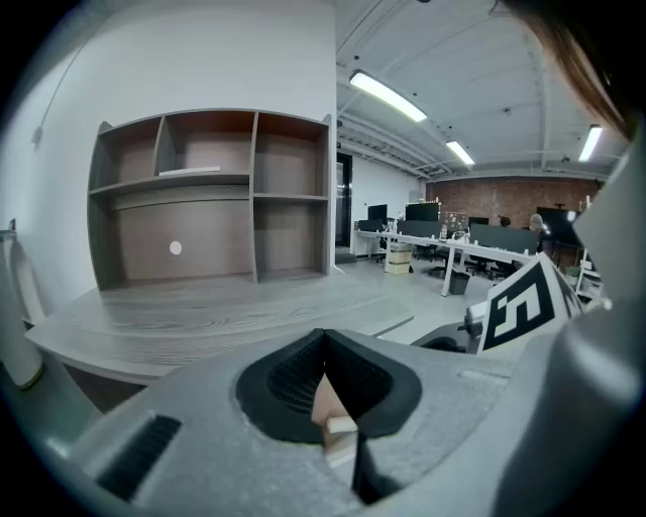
<question>Say the depth of pixel 399,162.</question>
<answer>Around 367 cm.</answer>
<question>Check which of pixel 466,250 and pixel 311,148 is farther from the camera.</question>
<answer>Looks like pixel 466,250.</answer>
<question>Looking at this photo, is pixel 420,321 farther from the camera than pixel 333,339?</question>
<answer>yep</answer>
